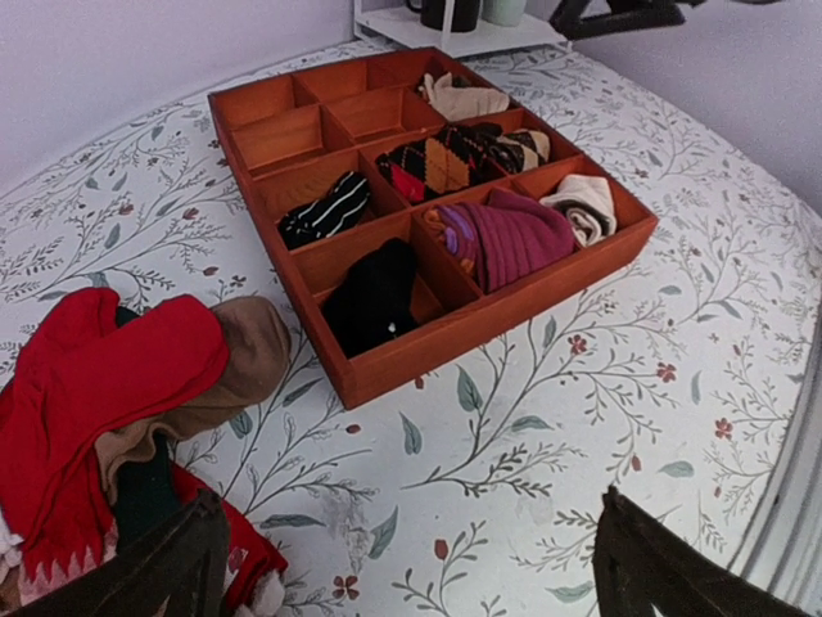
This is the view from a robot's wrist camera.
Measured only along the gripper's pointing direction, how far away from the fingertips is the tray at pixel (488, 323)? Answer: 17.0 cm
gripper has to go right for the tray? Reply YES or NO. Answer: YES
Is the socks within a radius of 20 cm around the gripper fingertips? Reply YES or NO. Answer: NO
